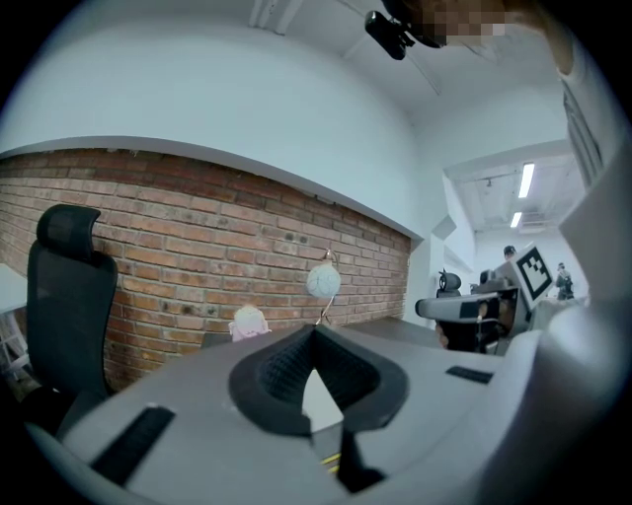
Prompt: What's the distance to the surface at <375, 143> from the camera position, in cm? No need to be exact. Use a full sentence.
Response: The distance from the camera to the surface at <375, 143> is 83 centimetres.

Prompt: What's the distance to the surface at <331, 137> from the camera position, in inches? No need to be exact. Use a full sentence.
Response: Looking through the camera, the surface at <331, 137> is about 25 inches away.

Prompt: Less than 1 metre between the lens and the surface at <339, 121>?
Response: Yes.

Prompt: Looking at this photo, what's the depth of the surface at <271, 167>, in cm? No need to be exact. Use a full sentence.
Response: In this image, the depth of the surface at <271, 167> is roughly 50 centimetres.

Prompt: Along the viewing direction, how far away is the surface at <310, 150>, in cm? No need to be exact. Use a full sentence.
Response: The distance between the lens and the surface at <310, 150> is 57 centimetres.

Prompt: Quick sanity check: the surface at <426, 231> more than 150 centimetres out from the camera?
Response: No.

